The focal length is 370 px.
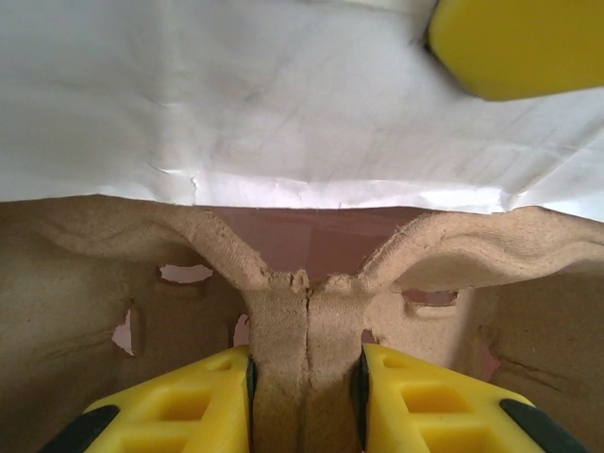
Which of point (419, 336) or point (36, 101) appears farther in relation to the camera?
point (419, 336)

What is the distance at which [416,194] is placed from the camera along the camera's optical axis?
75mm

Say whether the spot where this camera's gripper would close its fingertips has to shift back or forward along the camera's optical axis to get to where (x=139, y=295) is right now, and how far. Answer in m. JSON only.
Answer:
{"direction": "forward", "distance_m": 0.020}

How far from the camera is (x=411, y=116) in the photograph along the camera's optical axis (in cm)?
6.1

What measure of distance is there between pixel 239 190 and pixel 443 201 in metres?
0.041

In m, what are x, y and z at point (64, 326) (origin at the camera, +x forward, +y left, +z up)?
(0.105, 0.068, -0.029)

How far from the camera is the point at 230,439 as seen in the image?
0.199ft

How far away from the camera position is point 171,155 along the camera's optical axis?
6.3 cm

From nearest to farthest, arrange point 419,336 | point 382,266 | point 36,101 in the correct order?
point 36,101 < point 382,266 < point 419,336

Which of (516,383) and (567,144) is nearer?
(567,144)

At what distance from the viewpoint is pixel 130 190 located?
0.222 ft

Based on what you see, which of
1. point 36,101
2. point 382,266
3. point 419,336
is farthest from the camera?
point 419,336

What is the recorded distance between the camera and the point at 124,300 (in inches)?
4.45

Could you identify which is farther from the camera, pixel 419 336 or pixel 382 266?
pixel 419 336

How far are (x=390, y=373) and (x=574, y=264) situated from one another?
2.17 inches

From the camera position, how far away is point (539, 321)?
11.4 centimetres

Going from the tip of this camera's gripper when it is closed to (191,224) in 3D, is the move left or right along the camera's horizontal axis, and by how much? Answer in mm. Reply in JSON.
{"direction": "left", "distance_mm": 24}

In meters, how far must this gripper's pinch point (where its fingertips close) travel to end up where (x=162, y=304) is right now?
0.049

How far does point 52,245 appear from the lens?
3.79 inches

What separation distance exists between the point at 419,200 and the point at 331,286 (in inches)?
0.98

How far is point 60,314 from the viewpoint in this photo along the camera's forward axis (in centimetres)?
10.4

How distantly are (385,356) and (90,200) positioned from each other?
7.2cm

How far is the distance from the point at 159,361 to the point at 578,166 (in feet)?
0.397

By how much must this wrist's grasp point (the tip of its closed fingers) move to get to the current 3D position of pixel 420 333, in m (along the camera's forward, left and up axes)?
(0.018, -0.034, 0.002)

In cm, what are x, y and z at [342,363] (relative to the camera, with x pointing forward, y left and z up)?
(7.6, -0.8, -2.8)

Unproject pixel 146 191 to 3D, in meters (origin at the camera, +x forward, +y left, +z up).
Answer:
(0.068, 0.029, 0.006)
